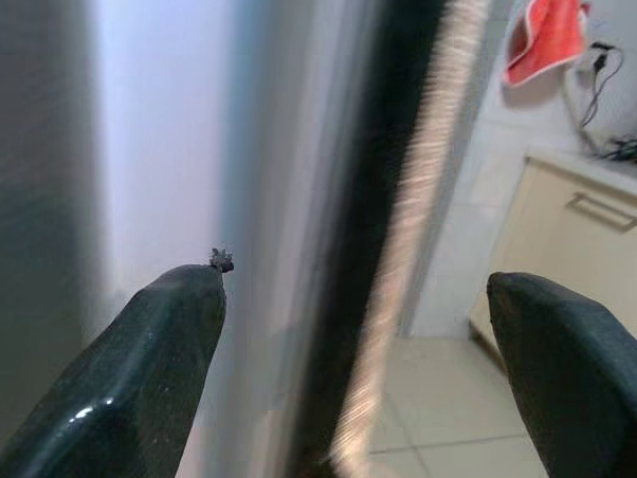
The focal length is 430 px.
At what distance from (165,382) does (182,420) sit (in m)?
0.013

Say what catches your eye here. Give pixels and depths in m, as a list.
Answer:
- cloth (549,35): 0.942 m

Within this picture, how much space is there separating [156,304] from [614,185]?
3.630 ft

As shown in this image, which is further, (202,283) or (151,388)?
(202,283)

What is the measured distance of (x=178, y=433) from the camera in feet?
0.247

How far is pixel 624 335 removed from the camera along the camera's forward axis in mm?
67

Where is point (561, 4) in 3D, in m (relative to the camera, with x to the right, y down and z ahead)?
(0.523, -0.506, 0.932)

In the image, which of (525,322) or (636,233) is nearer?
(525,322)

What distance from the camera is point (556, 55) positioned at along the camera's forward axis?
37.18 inches

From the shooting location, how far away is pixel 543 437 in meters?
0.077

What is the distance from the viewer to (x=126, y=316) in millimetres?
73

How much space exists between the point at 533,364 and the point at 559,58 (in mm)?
1076

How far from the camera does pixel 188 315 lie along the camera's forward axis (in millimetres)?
77

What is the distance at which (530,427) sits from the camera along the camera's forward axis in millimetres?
82

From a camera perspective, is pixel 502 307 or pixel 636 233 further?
pixel 636 233

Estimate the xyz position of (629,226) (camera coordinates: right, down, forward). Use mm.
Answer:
(674, -26, 935)

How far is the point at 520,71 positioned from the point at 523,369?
104.4 centimetres

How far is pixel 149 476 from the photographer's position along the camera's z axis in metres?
0.067
